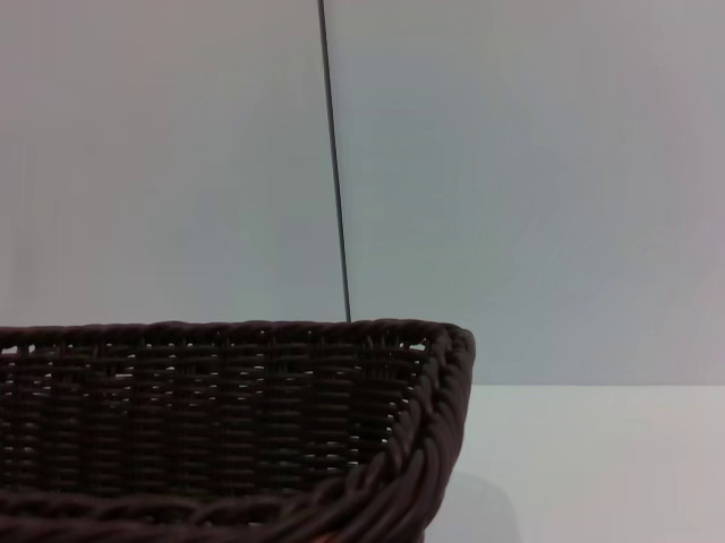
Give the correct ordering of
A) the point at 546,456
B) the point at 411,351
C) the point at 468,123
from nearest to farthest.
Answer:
the point at 411,351, the point at 546,456, the point at 468,123

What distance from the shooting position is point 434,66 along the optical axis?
1.544ft

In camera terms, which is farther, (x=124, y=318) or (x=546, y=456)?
(x=124, y=318)

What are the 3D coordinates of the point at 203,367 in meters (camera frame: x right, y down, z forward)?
(-0.081, 0.046, 0.336)

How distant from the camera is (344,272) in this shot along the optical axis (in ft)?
1.71

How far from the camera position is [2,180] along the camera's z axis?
546 millimetres

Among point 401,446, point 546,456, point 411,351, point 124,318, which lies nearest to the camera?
point 401,446

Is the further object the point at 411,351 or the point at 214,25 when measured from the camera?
the point at 214,25

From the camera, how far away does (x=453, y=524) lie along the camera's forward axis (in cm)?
35.2

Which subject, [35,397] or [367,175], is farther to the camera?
[367,175]

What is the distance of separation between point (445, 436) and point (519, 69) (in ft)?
1.14

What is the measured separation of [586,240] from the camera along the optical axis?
0.48 metres

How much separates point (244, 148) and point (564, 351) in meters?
0.28

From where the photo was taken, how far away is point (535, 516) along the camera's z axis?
35.2 centimetres

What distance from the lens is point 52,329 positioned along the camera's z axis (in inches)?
13.80

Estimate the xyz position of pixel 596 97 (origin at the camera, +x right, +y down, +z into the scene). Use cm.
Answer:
(15.0, -11.6, 45.8)

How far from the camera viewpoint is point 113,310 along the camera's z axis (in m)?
0.56

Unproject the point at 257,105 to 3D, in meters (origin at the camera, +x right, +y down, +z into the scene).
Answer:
(-0.081, -0.121, 0.496)

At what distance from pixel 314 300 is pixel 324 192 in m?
0.09

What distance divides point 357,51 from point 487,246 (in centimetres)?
16.5

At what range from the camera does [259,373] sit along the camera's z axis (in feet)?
1.08

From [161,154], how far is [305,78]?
0.13 metres

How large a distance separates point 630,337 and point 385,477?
389 mm
